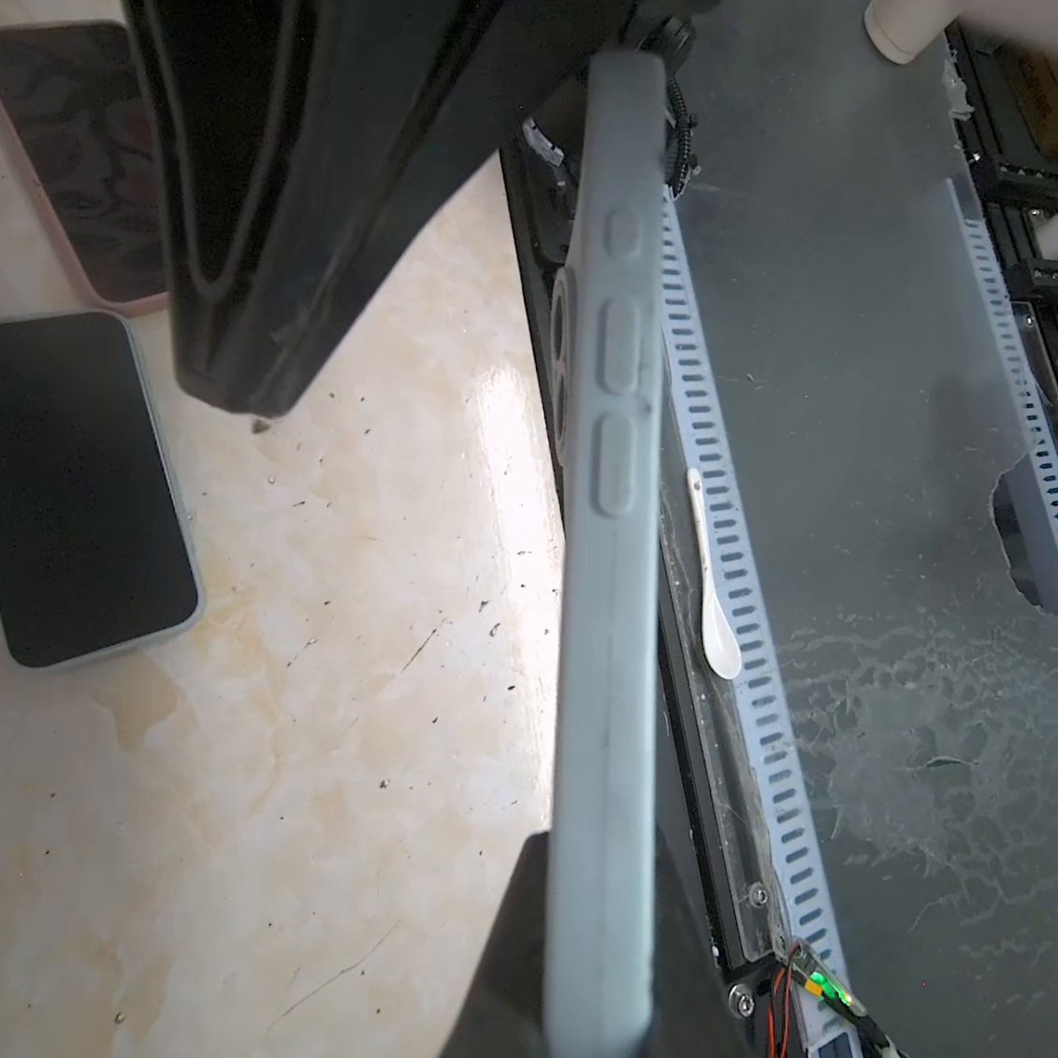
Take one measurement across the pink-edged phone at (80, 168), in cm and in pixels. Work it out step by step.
Physical size ≈ 15.0 cm
Opposite edges: (39, 25), (123, 313)
Size in pixels = sqrt((123 - 39)^2 + (313 - 25)^2) = 300 px
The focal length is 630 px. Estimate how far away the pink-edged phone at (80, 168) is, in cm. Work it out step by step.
Depth = focal length * physical size / size in pixels = 630 * 15.0 / 300 = 31.5 cm
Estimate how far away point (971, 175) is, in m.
0.635
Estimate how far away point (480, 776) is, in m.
0.329
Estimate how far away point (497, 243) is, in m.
0.405
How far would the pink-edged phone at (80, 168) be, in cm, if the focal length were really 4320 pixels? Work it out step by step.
Depth = focal length * physical size / size in pixels = 4320 * 15.0 / 300 = 216.0 cm
